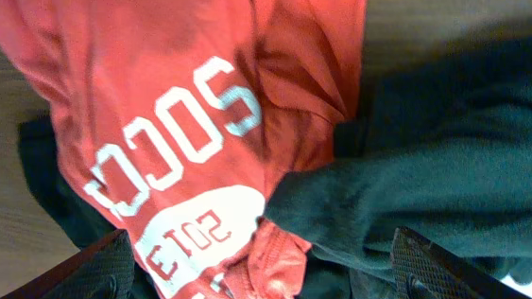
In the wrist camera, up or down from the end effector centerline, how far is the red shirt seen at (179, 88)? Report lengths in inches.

Up by 0.5 inches.

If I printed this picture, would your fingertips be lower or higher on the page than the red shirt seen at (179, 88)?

Lower.

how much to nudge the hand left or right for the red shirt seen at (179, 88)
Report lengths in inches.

Left by 2.1 inches.

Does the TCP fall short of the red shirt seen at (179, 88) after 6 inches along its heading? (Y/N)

N.

